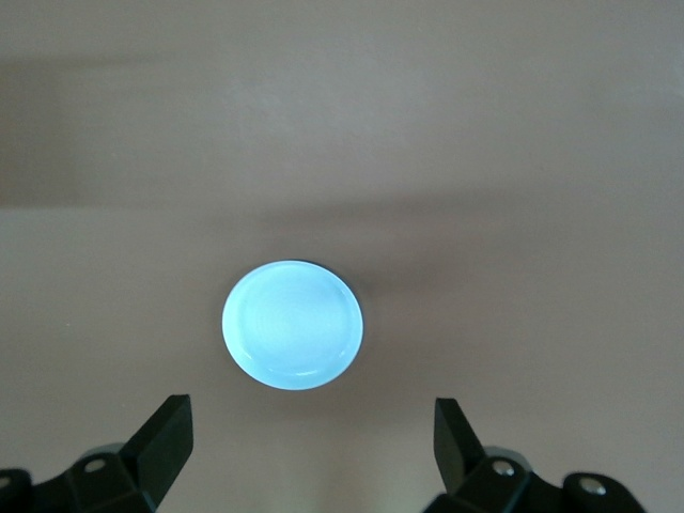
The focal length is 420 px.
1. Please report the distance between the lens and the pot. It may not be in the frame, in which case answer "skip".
skip
2. Based on this photo, what's the distance between the plate at (293,325) and the spot at (524,40)? It may not be in the frame, in which case answer "skip".
0.452 metres
